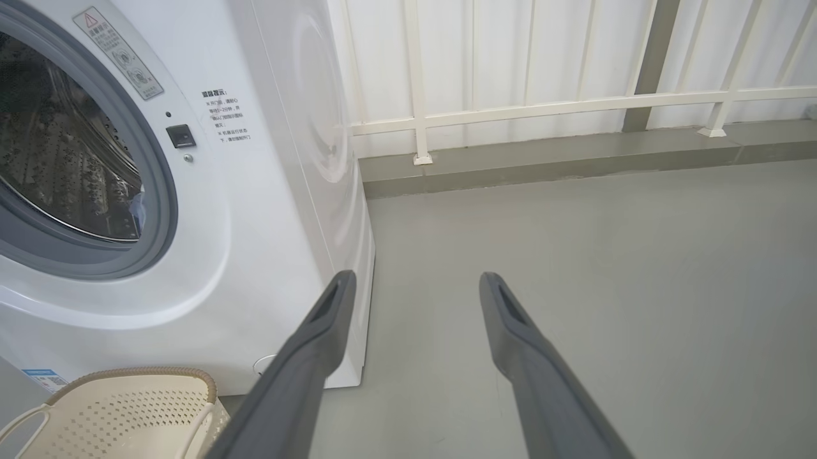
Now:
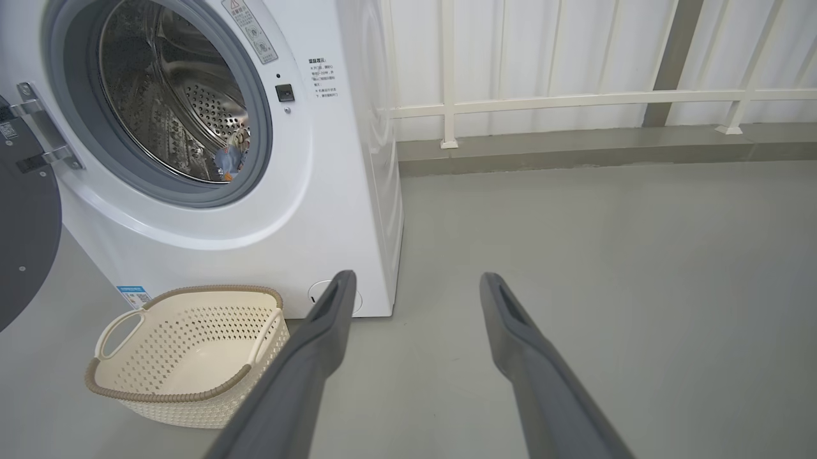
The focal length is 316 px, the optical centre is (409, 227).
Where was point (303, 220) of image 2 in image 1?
[231, 291]
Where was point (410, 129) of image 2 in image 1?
[380, 146]
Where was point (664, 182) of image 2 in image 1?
[652, 192]
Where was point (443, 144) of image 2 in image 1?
[416, 160]
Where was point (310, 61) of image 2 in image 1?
[204, 94]
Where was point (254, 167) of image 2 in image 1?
[158, 230]
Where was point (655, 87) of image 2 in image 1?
[636, 91]
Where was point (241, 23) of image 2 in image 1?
[105, 46]
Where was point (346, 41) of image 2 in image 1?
[253, 64]
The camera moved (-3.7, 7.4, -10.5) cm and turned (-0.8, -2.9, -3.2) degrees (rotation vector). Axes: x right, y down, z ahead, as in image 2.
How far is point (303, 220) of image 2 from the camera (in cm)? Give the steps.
Match in image 1: (231, 291)
Lens distortion: small
With the camera's turn undone = (231, 291) rotated by (0.8, 2.9, 3.2) degrees = (249, 275)
Disparity in y = 275 - 220 = 55 px
Pixels from centre = 275 - 227 = 48 px
Depth = (focal length * move down - pixels from centre * move ahead) / disparity = (316 * 7.4 - 48 * (-10.5)) / 55 = (2338.4 - (-504)) / 55 = 2842.4 / 55 = 51.7 cm
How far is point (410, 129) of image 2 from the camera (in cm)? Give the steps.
Match in image 1: (380, 146)
Lens distortion: small
With the camera's turn undone = (380, 146) rotated by (0.8, 2.9, 3.2) degrees = (401, 140)
Disparity in y = 140 - 129 = 11 px
Pixels from centre = 140 - 227 = -87 px
Depth = (focal length * move down - pixels from centre * move ahead) / disparity = (316 * 7.4 - (-87) * (-10.5)) / 11 = (2338.4 - 913.5) / 11 = 1424.9 / 11 = 129.5 cm
